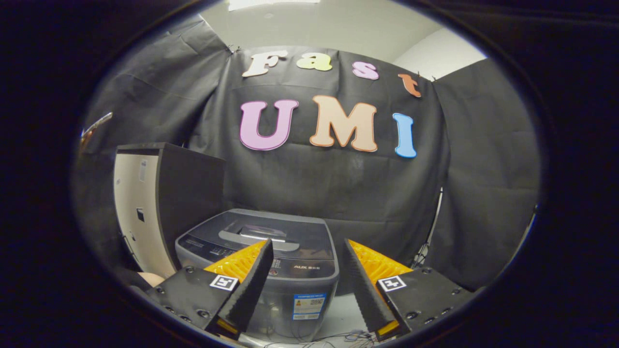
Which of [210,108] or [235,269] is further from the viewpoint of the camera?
[210,108]

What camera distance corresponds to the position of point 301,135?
0.694m

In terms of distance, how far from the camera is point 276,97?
2.283 ft

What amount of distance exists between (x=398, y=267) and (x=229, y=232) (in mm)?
391

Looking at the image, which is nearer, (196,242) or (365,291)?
(365,291)

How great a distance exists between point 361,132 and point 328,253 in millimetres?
622

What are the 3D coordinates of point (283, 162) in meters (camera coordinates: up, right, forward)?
(0.095, -0.133, 0.709)

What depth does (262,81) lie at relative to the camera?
70.3cm

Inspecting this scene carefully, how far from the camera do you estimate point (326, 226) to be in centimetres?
49.1

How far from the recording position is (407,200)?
72.8 centimetres

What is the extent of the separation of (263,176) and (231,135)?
30.9 cm

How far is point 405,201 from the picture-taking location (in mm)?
727

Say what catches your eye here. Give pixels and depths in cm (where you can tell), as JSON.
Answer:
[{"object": "grey top-loading washing machine", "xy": [297, 256], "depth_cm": 29.4}, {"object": "tall dark cabinet", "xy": [164, 203]}]

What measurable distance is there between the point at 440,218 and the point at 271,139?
3.951ft

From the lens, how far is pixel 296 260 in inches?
11.08

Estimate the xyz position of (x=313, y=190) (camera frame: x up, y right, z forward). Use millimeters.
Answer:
(-51, 3, 712)

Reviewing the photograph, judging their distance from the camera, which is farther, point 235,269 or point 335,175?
point 335,175

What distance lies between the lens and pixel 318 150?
70.2 centimetres
